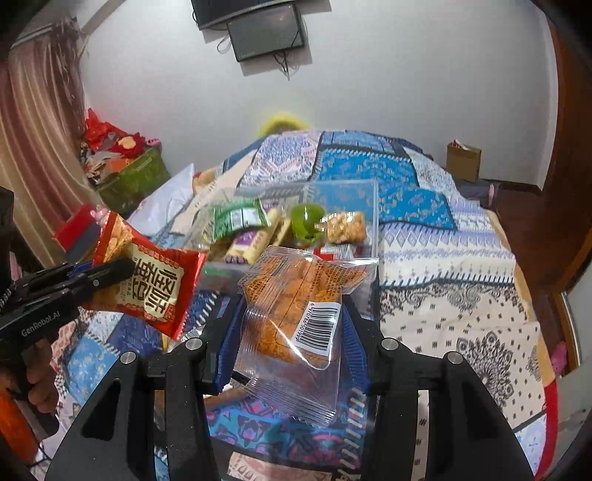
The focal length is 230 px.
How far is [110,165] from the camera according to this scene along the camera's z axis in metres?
1.075

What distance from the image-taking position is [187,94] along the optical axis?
45.82 inches

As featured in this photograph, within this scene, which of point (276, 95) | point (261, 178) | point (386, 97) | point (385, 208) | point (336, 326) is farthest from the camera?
point (276, 95)

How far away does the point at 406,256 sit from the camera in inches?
10.47

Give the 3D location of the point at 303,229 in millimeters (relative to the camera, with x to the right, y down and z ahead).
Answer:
(20, -22, 314)

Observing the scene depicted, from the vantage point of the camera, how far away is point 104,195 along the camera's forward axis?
4.159ft

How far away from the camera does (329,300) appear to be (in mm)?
106

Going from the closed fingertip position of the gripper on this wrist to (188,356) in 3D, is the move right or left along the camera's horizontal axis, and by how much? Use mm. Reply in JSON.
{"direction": "left", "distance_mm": 36}

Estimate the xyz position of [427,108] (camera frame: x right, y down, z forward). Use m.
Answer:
(0.815, -0.807, 0.982)

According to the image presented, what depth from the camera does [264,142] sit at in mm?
599

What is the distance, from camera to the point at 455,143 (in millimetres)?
893

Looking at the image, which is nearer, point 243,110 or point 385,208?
point 385,208

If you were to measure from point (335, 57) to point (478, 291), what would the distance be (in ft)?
4.234

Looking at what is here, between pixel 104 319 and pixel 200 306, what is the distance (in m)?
0.250

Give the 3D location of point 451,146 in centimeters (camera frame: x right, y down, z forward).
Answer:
(85.4, -52.1, 89.3)

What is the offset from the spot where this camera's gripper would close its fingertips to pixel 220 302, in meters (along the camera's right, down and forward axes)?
(-0.093, 0.040, 0.163)

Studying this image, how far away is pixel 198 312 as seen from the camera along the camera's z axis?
11.19 inches

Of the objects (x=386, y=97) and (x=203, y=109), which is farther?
(x=203, y=109)

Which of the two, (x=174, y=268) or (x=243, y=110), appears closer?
(x=174, y=268)

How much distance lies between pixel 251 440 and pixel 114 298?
0.546ft

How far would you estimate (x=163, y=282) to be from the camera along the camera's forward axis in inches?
6.52

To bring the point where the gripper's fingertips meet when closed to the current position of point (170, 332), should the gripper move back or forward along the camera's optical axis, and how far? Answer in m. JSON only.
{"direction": "forward", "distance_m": 0.043}

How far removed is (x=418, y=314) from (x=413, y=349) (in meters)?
0.050

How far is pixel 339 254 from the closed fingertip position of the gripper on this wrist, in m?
0.100

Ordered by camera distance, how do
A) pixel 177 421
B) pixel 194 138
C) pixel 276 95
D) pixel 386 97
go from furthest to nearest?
pixel 194 138, pixel 276 95, pixel 386 97, pixel 177 421

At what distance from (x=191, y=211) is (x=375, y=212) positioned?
0.412 metres

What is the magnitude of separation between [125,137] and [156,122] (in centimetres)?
26.5
